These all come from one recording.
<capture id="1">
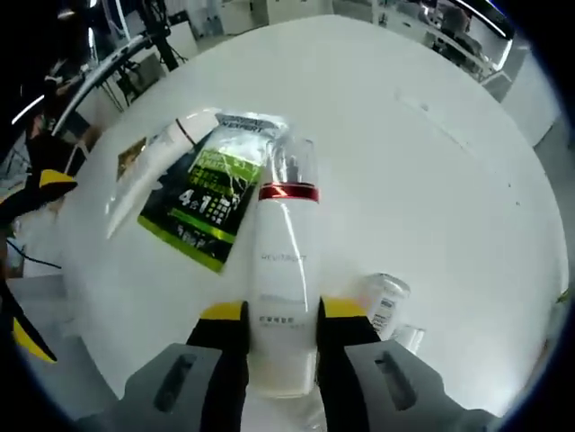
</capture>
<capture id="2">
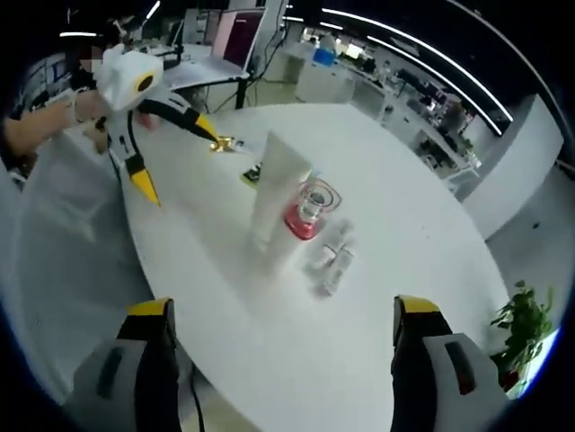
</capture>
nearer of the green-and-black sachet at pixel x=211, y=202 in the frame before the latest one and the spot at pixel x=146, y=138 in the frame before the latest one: green-and-black sachet at pixel x=211, y=202 in the frame before the latest one
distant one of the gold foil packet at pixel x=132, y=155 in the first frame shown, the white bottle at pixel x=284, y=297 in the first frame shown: gold foil packet
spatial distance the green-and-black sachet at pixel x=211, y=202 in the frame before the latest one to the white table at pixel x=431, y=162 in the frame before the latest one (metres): 0.227
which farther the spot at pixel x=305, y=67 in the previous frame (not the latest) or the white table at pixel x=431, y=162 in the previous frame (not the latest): spot at pixel x=305, y=67 in the previous frame (not the latest)
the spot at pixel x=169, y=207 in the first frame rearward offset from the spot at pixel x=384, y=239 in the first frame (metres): 0.025
